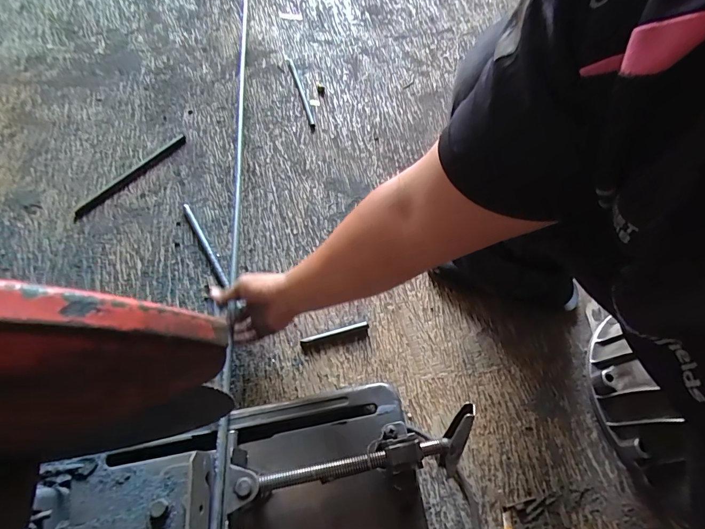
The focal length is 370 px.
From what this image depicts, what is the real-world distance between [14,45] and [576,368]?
4.705 ft

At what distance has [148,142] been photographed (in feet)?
2.60

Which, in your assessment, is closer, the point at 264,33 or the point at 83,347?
the point at 83,347

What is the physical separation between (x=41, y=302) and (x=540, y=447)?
1.991 ft

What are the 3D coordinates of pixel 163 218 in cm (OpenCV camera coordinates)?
(-35.1, -8.5, 69.8)

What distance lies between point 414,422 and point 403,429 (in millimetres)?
88

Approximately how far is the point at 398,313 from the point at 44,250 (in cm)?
62.5

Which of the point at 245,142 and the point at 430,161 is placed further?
the point at 245,142

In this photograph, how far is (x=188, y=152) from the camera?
0.78m

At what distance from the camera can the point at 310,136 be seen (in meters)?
0.81

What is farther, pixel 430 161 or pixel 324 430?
pixel 324 430

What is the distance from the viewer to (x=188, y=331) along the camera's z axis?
15.2 centimetres

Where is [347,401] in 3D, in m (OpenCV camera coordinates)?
(-0.006, 0.180, 0.482)

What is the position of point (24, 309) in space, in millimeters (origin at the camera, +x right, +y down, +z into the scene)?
(-98, 13, 113)

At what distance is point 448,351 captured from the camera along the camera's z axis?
593mm

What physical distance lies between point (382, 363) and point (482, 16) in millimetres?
1102

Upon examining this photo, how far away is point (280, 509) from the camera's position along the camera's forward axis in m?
0.42

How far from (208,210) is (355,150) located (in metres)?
0.33

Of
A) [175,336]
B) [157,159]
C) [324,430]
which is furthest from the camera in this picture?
[157,159]

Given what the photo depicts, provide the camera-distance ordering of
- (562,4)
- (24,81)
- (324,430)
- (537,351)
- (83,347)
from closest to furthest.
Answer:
(83,347) → (562,4) → (324,430) → (537,351) → (24,81)

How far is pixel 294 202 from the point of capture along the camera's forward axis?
28.74 inches

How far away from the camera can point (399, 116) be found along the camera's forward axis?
86.5 centimetres

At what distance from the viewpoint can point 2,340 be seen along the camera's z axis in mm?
110
